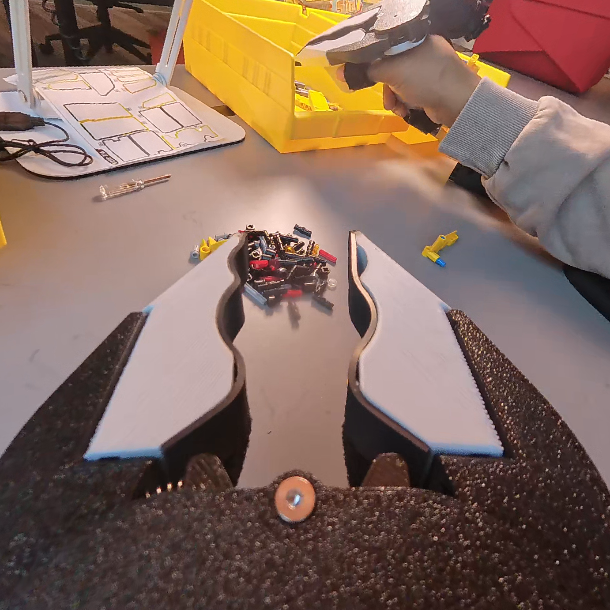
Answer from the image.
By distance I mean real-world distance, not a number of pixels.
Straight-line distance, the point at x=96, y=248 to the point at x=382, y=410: 23.9 centimeters.
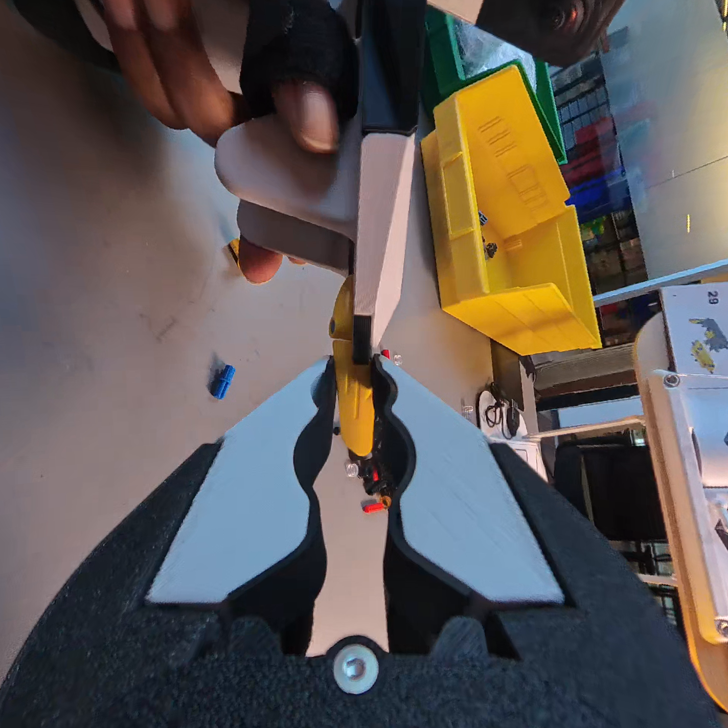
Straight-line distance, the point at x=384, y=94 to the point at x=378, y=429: 17.3 centimeters.
